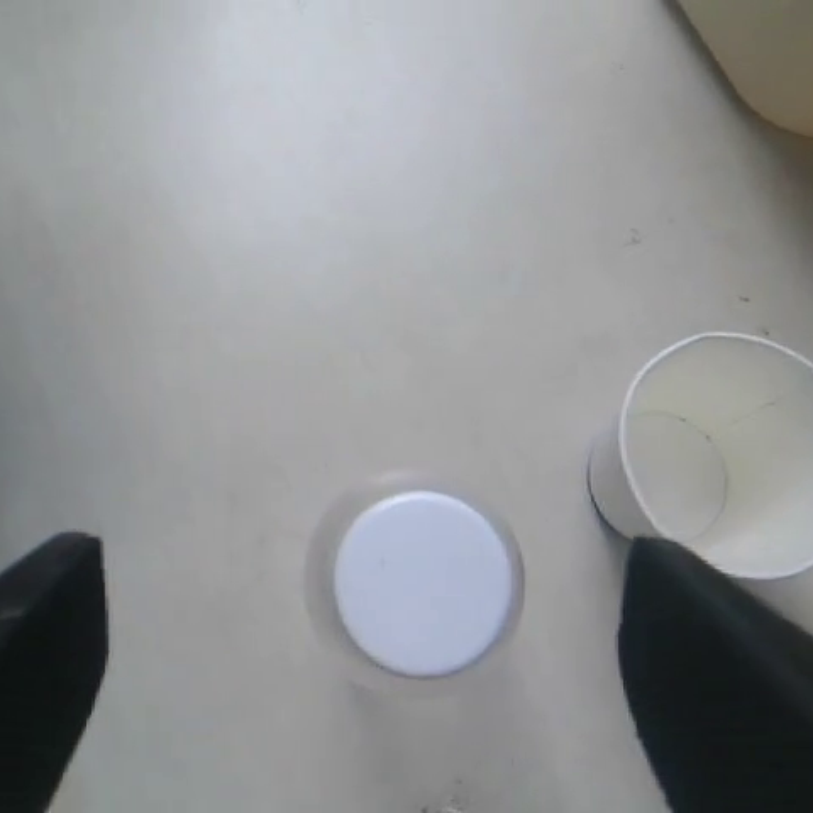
Q: which one is more distant the white paper cup or the white cap
(A) the white paper cup
(B) the white cap
A: (A)
Q: Jaw opening for the white cap?
(A) 0.038 m
(B) 0.081 m
A: (A)
Q: Tell me how far it is between the white cap at (422,581) and the white paper cup at (742,456).
(A) 0.018 m
(B) 0.040 m
(C) 0.088 m
(D) 0.192 m
A: (D)
